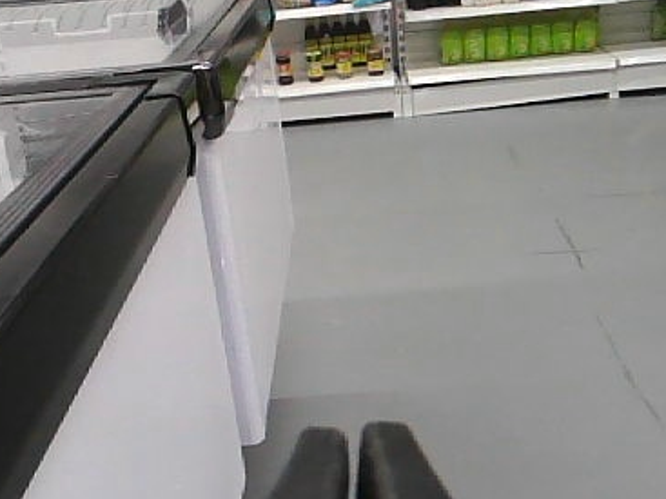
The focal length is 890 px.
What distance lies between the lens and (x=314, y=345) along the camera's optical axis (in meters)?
2.114

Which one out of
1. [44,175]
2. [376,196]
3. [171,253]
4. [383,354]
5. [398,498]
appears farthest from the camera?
[376,196]

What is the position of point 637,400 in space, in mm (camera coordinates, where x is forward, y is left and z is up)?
(1782, -610, -302)

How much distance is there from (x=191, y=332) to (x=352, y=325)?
4.342 ft

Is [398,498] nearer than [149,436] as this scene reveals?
Yes

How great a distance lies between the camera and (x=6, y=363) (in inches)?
16.94

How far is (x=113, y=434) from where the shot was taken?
61.4cm

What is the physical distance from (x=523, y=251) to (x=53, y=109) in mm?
1790

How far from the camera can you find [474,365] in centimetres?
196.2

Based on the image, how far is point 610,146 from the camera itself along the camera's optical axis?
3304 millimetres

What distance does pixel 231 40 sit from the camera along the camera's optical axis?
1.161 m

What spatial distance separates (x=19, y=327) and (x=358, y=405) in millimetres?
1453

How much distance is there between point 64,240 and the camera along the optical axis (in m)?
0.537

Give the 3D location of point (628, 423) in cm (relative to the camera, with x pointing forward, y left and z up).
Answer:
(171.2, -56.9, -33.6)

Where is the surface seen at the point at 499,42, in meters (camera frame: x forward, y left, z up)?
(3.982, -0.741, 0.919)

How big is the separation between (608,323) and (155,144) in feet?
5.086

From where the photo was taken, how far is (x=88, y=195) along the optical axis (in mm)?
616

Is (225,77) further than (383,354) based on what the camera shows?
No

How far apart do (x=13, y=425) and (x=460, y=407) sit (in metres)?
1.463

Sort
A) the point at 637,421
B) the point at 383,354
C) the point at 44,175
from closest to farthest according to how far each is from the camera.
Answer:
the point at 44,175 < the point at 637,421 < the point at 383,354

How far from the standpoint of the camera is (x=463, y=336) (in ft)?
6.829

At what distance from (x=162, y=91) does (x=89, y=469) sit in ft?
1.424

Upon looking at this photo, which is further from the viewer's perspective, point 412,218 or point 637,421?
point 412,218
